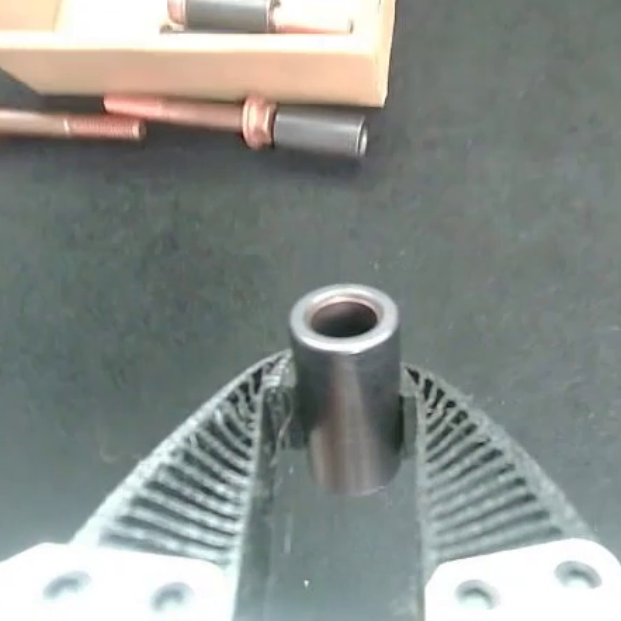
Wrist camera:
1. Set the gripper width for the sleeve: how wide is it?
0.7 inches.
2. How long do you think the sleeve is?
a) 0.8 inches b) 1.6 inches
b
